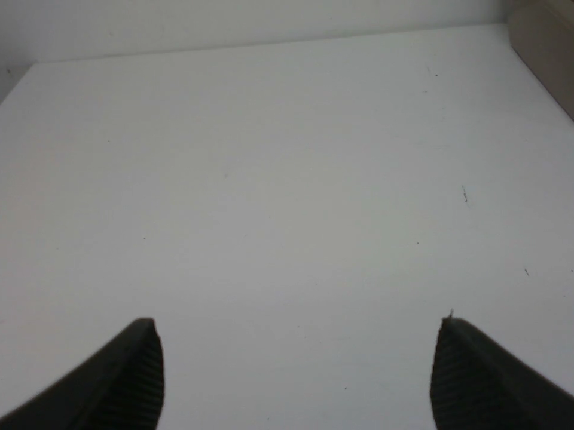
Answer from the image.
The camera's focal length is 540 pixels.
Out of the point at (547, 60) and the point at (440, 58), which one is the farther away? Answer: point at (440, 58)
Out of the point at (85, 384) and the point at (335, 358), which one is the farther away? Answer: point at (335, 358)
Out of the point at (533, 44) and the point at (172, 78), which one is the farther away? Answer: point at (172, 78)
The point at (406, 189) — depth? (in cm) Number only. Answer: 35.6
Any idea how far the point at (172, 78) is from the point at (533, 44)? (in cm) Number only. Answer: 31.3
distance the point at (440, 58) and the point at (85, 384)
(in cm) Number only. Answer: 47.0
